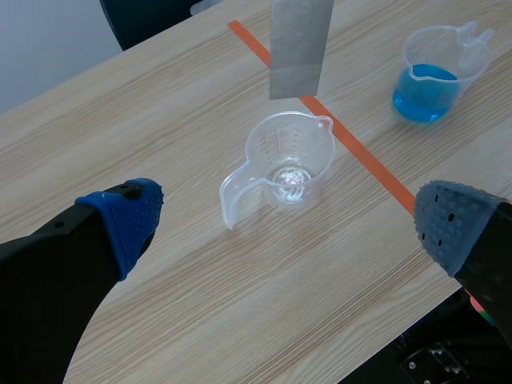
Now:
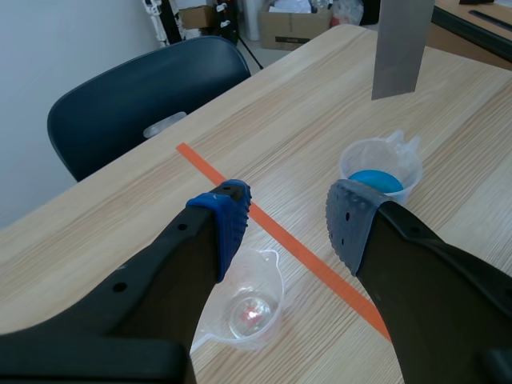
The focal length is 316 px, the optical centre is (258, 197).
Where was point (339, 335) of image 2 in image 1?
[370, 208]
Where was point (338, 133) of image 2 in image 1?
[399, 27]
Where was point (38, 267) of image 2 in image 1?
[95, 122]
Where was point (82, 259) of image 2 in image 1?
[136, 119]
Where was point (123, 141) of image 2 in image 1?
[170, 14]
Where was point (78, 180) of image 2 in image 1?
[123, 48]
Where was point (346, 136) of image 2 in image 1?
[408, 31]
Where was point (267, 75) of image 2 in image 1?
out of view
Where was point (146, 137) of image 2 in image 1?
[191, 14]
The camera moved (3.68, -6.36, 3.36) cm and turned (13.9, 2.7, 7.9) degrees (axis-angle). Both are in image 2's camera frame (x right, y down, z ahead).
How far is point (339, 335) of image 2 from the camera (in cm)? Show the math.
Match in image 1: (370, 208)
Lens distortion: small
With the camera's turn undone = (370, 208) rotated by (-13.9, -2.7, -7.9) degrees = (363, 271)
Disparity in y = 271 - 335 = -64 px
Pixels from centre = 271 - 197 = 74 px
Depth = (focal length * move down - pixels from centre * move ahead) / disparity = (316 * (-6.36) - 74 * 3.36) / (-64) = (-2009.76 - 248.64) / (-64) = -2258.4 / (-64) = 35.3 cm
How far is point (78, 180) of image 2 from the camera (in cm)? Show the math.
Match in image 1: (123, 48)
Lens distortion: small
With the camera's turn undone = (123, 48) rotated by (-13.9, -2.7, -7.9) degrees = (102, 151)
Disparity in y = 151 - 180 = -29 px
Pixels from centre = 151 - 197 = -46 px
Depth = (focal length * move down - pixels from centre * move ahead) / disparity = (316 * (-6.36) - (-46) * 3.36) / (-29) = (-2009.76 - (-154.56)) / (-29) = -1855.2 / (-29) = 64.0 cm
